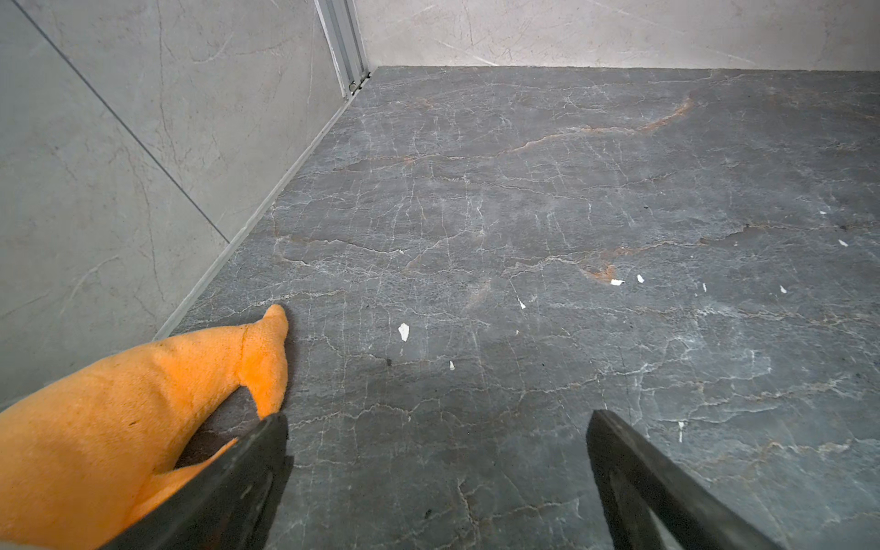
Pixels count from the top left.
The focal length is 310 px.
1. In image terms, is the orange plush toy at (96, 436) left of the end effector?
A. No
B. Yes
B
2. What forward distance along the approach axis separates the fingertips from the orange plush toy at (96, 436)?
0.4 in
